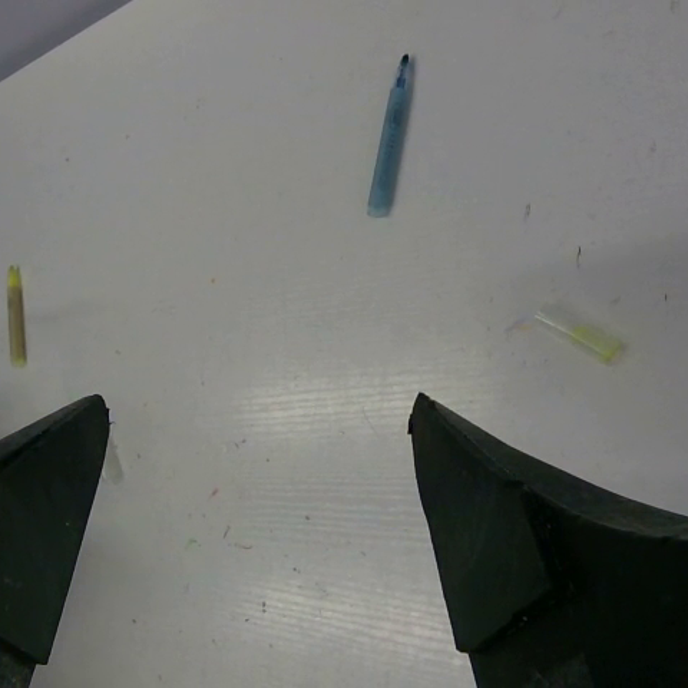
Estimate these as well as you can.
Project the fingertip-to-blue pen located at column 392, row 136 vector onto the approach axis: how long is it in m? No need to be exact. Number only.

0.24

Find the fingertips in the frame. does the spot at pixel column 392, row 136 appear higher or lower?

higher

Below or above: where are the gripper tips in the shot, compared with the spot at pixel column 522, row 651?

above

